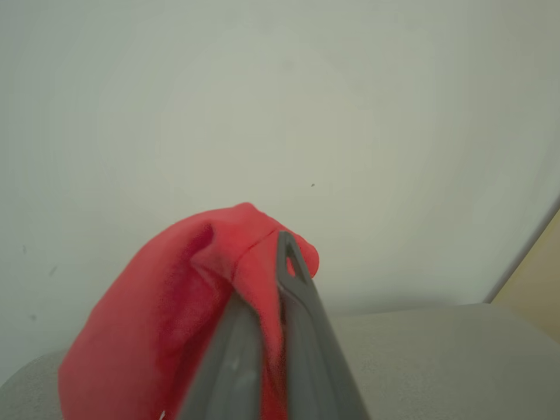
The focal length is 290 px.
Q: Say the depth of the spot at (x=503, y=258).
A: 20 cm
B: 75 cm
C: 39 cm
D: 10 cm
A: B
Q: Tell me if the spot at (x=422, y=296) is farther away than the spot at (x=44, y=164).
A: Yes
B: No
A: A
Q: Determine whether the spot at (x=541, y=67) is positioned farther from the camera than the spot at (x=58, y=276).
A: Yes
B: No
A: A
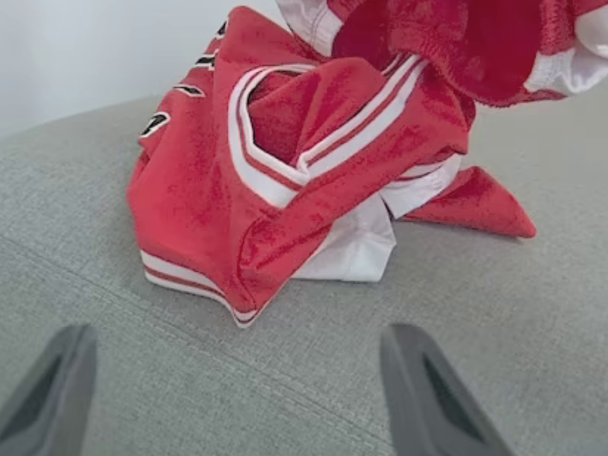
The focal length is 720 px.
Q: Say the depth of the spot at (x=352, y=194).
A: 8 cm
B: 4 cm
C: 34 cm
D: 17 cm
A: C
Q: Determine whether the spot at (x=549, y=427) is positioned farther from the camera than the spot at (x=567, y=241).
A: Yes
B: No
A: B
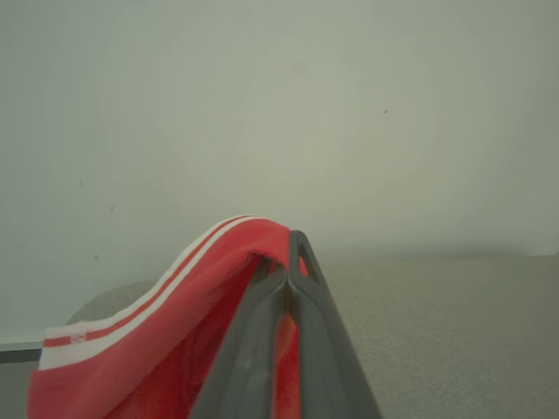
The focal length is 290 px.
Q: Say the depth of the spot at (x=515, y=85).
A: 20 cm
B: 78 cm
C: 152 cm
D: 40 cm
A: D
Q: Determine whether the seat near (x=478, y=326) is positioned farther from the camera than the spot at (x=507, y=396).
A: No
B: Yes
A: B
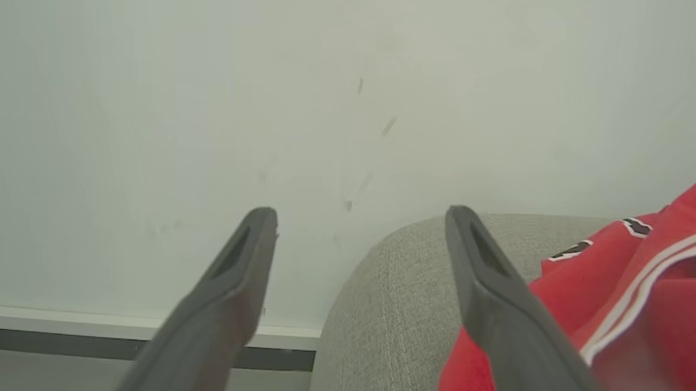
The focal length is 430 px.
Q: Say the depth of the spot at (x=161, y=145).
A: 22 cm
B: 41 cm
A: B
